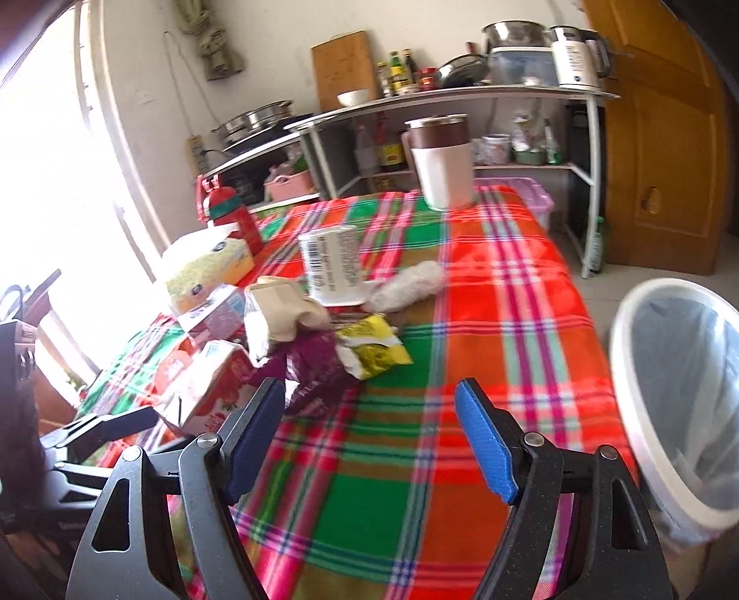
Compute the depth of the yellow wrapper at 372,346 in camera coordinates. Give it in cm. Answer in a sentence. The distance from the camera to the yellow wrapper at 372,346 is 18.4 cm.
Depth to the purple wrapper at 314,364, please. Give it in cm. Answer in a sentence. From the viewpoint of this photo, the purple wrapper at 314,364 is 14.4 cm away.
How far is the spot at 293,259 from me, looking through this camera (cm)? Answer in a sentence. From where the picture was taken, the spot at 293,259 is about 37.2 cm away.
Quick one: depth of the spot at 269,156 (cm)? Answer in a sentence. From the look of it, the spot at 269,156 is 112.1 cm from the camera.
How much greater is the camera distance to the spot at 251,338 than to the spot at 557,448 (cm)? Answer in a sentence. From the viewpoint, the spot at 251,338 is farther than the spot at 557,448 by approximately 10.2 cm.
Please estimate how far the purple wrapper at 314,364 lies from the yellow wrapper at 372,346. Give it in cm. Answer in a sentence. The straight-line distance between the purple wrapper at 314,364 and the yellow wrapper at 372,346 is 5.1 cm.
Is the spot at 221,248 more in the foreground than the spot at 275,334? Write 1 for yes and 0 for no. 0
For the log: distance between the spot at 275,334 and the spot at 293,259 (cm)? Answer in a sentence. The Euclidean distance from the spot at 275,334 to the spot at 293,259 measures 25.3 cm.
